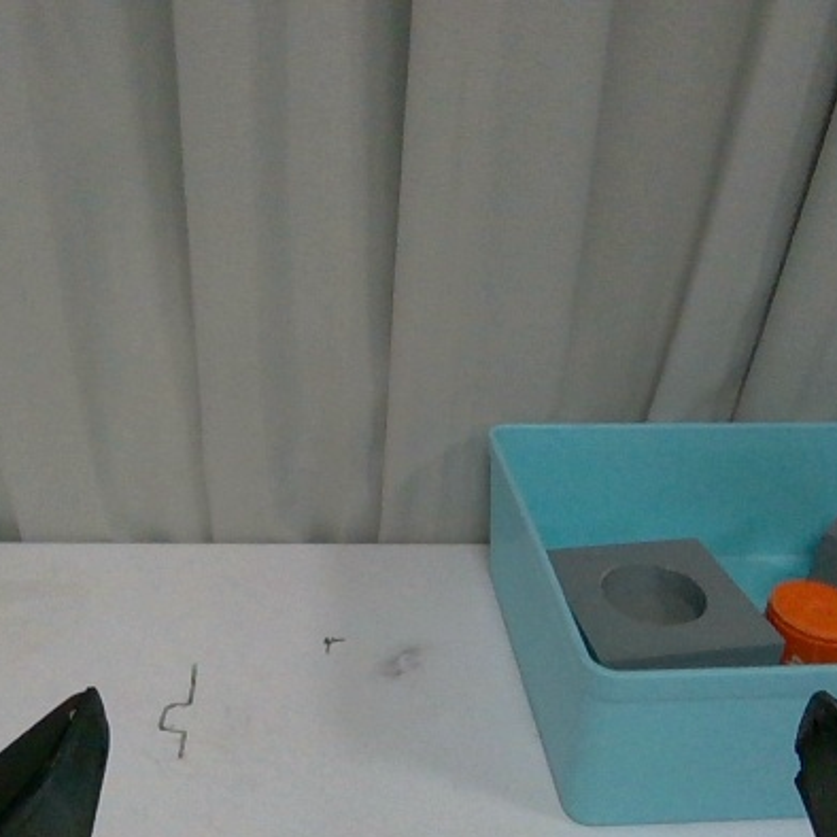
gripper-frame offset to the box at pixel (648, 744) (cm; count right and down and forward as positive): [11.6, 19.4, 18.9]
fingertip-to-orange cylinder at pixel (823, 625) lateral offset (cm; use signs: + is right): 21.0
